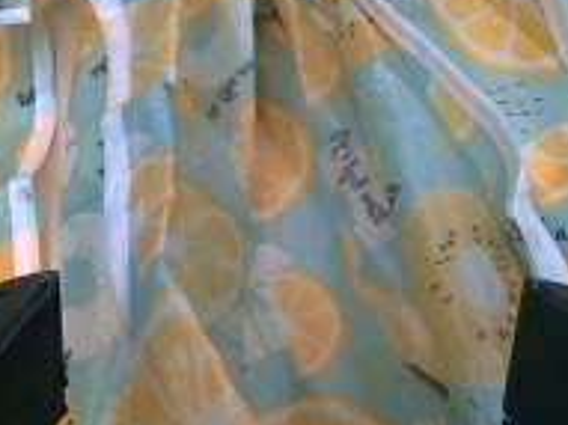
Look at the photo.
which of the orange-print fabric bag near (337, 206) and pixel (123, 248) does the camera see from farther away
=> the orange-print fabric bag near (337, 206)
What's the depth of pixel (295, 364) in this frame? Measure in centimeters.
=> 18.4 cm
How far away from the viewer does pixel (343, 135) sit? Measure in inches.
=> 8.1 in
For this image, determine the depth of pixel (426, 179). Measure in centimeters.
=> 16.1 cm
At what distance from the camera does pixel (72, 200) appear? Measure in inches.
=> 7.6 in
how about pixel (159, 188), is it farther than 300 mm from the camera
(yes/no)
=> no
